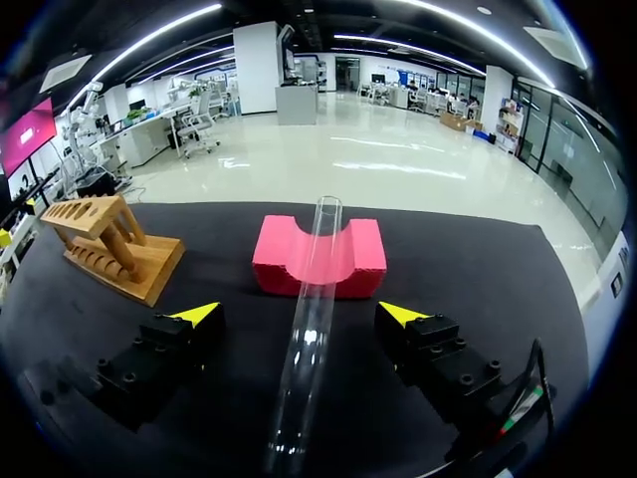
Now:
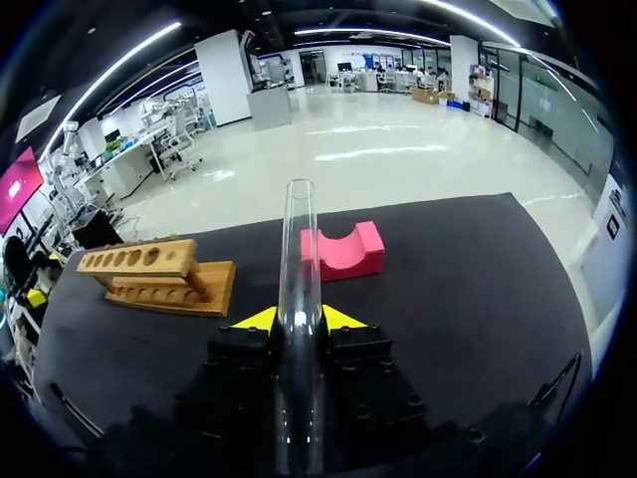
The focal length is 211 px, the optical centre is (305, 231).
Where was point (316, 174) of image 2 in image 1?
[329, 178]
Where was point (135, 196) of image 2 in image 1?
[147, 167]
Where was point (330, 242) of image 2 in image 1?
[306, 238]
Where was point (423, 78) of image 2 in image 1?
[454, 103]
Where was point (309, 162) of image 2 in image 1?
[327, 166]
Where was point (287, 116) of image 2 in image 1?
[312, 116]
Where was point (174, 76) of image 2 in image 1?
[208, 57]
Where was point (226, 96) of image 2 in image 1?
[255, 86]
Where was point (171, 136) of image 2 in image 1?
[193, 115]
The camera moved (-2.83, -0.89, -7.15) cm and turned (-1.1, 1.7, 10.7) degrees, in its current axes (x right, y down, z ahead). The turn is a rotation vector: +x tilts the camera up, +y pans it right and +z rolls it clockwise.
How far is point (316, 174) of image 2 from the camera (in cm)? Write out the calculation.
Match in image 1: (329, 178)
Lens distortion: small
Corrected for the turn = (329, 178) rotated by (1.1, -1.7, -10.7) degrees = (312, 171)
Shift in x = 312 - 316 = -4 px, too small to triangulate
Estimated depth ~ 199.8 cm
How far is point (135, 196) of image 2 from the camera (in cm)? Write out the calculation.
Match in image 1: (147, 167)
Lens distortion: too large to triangulate
Estimated depth ~ 245.3 cm
